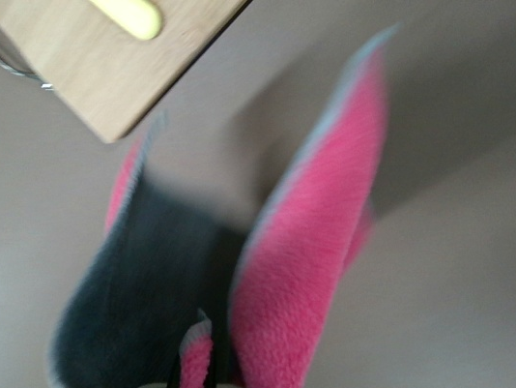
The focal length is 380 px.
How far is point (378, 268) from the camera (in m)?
0.319
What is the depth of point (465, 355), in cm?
34.2
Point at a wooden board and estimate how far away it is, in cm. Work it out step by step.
Pixel: (110, 74)
Edges: (110, 19), (110, 141)
Size in pixels = 141 - 19 = 122 px
True size: about 8.6 cm
Distance from the camera = focal length * true size / size in pixels = 380 * 8.6 / 122 = 26.8 cm
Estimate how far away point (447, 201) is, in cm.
28.5
